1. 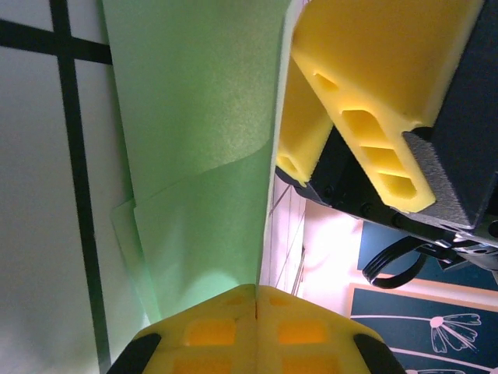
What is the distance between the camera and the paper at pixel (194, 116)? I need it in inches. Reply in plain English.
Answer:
Roughly 2.8 inches from the viewpoint.
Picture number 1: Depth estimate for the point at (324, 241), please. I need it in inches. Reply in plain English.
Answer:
Its depth is about 25.3 inches.
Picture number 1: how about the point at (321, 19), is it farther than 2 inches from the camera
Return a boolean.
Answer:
True
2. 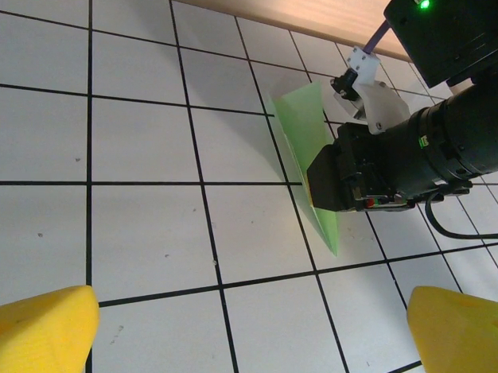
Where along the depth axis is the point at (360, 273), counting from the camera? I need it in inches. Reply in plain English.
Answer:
12.9 inches or so.
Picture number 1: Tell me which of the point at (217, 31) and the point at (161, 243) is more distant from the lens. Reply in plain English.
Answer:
The more distant is the point at (161, 243).
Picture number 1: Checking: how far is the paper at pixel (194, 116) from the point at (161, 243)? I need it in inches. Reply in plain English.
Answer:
Best guess: 1.5 inches.
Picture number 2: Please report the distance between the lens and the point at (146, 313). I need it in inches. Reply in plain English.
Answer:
I'd say 9.1 inches.
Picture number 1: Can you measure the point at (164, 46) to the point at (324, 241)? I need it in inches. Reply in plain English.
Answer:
About 24.4 inches.
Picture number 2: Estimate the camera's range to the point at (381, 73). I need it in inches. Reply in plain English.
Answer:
23.0 inches or so.
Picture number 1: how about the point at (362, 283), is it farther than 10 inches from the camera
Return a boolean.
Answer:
True
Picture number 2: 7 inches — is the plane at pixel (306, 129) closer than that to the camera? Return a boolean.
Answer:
False
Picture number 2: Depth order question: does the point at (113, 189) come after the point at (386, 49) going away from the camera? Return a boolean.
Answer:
False
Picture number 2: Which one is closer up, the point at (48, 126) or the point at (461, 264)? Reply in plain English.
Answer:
Should be the point at (48, 126).
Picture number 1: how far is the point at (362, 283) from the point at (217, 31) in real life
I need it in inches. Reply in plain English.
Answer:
Best guess: 26.3 inches.
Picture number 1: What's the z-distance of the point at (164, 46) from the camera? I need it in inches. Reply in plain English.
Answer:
Somewhere near 2.5 inches.
